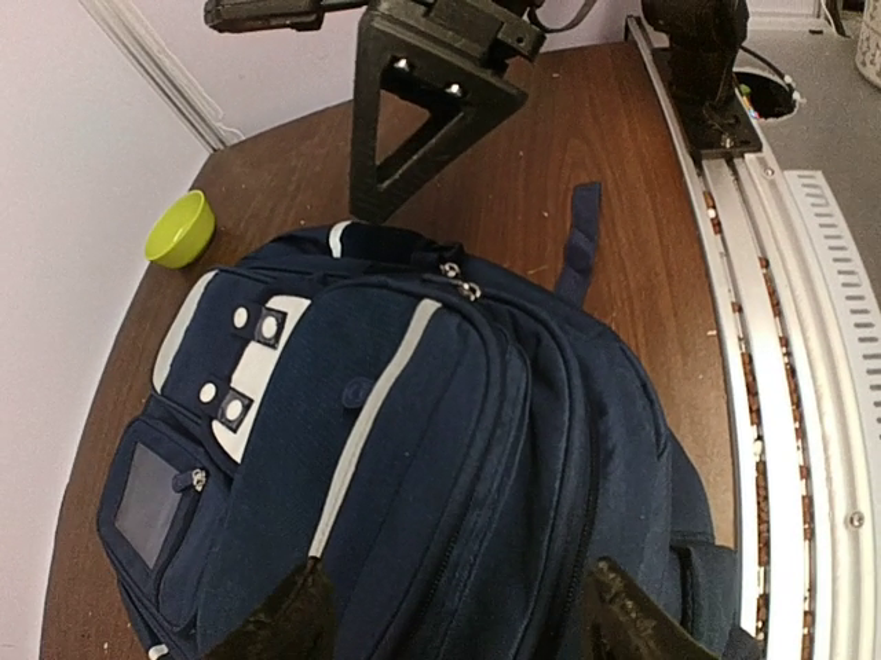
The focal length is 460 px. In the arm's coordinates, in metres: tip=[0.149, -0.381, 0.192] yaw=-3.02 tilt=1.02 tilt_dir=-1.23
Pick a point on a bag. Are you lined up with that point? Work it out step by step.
Bag: at (322, 367)
Going straight down, the gripper lands at: (561, 589)
Gap right in the image ≈ -0.092 m
Gap up in the image ≈ 0.103 m
Image right, in the arm's axes = (cos(yaw), sin(yaw)) = (cos(-3.02), sin(-3.02)) = (-0.993, -0.121)
Image up, in the arm's axes = (-sin(yaw), cos(yaw)) = (0.121, -0.993)
Move = gap right × image right + gap up × image up = -0.092 × (-0.993, -0.121) + 0.103 × (0.121, -0.993) = (0.104, -0.091) m
Goal = tip + move = (0.149, -0.381) + (0.104, -0.091) = (0.253, -0.472) m
Distance to move = √(0.104² + (-0.091)²) = 0.138 m
Lined up (within 0.02 m)? 0.138 ≥ 0.02, so no
